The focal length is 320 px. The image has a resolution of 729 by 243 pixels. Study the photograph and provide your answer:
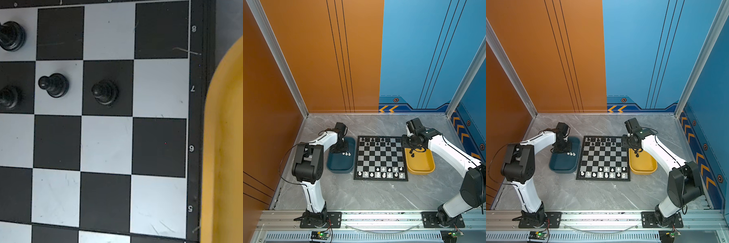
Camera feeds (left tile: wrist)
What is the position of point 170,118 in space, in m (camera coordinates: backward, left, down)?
(-0.207, -0.031, -0.002)

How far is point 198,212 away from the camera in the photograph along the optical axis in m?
0.20

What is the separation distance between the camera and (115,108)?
216mm

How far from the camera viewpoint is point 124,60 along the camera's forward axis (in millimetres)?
214

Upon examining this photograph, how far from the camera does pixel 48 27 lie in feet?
0.75

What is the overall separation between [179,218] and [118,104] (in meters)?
0.08

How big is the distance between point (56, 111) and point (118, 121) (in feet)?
0.14

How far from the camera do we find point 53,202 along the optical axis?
228 millimetres

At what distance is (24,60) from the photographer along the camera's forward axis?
233mm

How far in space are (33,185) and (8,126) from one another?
0.145 feet

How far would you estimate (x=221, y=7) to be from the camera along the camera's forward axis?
0.22 meters

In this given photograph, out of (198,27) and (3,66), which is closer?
(198,27)

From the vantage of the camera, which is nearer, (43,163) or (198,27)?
(198,27)

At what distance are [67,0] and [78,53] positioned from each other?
0.118 feet

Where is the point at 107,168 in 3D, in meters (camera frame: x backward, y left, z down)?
(-0.217, 0.009, 0.029)

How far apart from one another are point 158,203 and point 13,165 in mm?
106

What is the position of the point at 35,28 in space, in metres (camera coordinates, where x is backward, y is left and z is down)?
(-0.231, 0.061, -0.062)

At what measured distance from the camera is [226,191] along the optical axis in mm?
211

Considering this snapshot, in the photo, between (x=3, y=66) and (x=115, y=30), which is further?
(x=3, y=66)

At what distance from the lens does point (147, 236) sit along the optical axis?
211 mm
